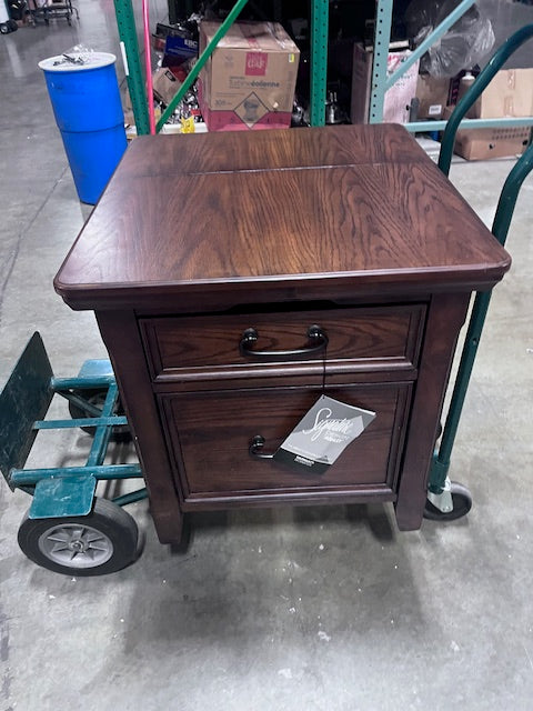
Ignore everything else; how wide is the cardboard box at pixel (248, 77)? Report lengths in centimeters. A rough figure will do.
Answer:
~47 cm
